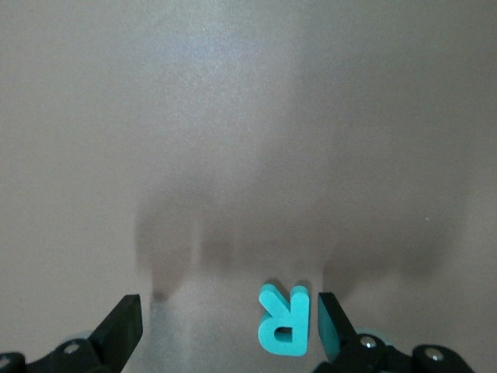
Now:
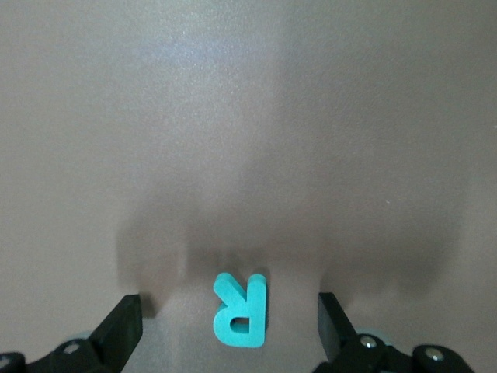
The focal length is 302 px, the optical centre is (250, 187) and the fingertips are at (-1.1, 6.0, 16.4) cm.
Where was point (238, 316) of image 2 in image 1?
[282, 326]
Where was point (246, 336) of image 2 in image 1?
[289, 345]
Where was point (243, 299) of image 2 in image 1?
[287, 310]
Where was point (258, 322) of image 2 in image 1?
[301, 333]
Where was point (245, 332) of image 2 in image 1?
[288, 342]
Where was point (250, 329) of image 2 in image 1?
[293, 338]
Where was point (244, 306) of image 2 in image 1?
[288, 317]
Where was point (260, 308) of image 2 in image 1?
[303, 319]
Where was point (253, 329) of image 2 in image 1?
[296, 338]
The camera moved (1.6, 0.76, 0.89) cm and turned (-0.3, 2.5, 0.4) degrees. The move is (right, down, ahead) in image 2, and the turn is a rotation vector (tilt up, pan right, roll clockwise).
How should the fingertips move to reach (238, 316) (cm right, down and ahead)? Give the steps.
In image 1: (282, 326)
Lens distortion: small
Corrected for the turn = (282, 326) rotated by (0.3, -2.5, -0.4) degrees = (270, 323)
Parallax in x = 270 - 238 = 32 px
Pixels from centre = 270 - 250 = 20 px
Depth = (focal length * move right - pixels from centre * move ahead) / parallax = (302 * 1.6 - 20 * 0.89) / 32 = (483.2 - 17.8) / 32 = 465.4 / 32 = 14.5 cm
Right of the camera = (x - centre x) * depth / focal length = (238 - 250) * 14.5 / 302 = -0.6 cm
Down from the camera = (y - centre y) * depth / focal length = (316 - 187) * 14.5 / 302 = 6.2 cm
Offset = (right, down, depth) - fingertips = (-0.6, 6.2, 14.5) - (-1.1, 6.0, 16.4) = (0.5, 0.2, -1.9) cm
Between the fingers? yes
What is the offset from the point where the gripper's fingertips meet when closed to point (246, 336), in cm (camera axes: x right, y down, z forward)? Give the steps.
In image 1: (289, 345)
Lens distortion: small
Corrected for the turn = (289, 345) rotated by (0.3, -2.5, -0.4) degrees = (277, 342)
Parallax in x = 277 - 246 = 31 px
Pixels from centre = 277 - 250 = 27 px
Depth = (focal length * move right - pixels from centre * move ahead) / parallax = (302 * 1.6 - 27 * 0.89) / 31 = (483.2 - 24.03) / 31 = 459.17 / 31 = 14.8 cm
Right of the camera = (x - centre x) * depth / focal length = (246 - 250) * 14.8 / 302 = -0.2 cm
Down from the camera = (y - centre y) * depth / focal length = (336 - 187) * 14.8 / 302 = 7.3 cm
Offset = (right, down, depth) - fingertips = (-0.2, 7.3, 14.8) - (-1.1, 6.0, 16.4) = (0.9, 1.3, -1.6) cm
Between the fingers? maybe
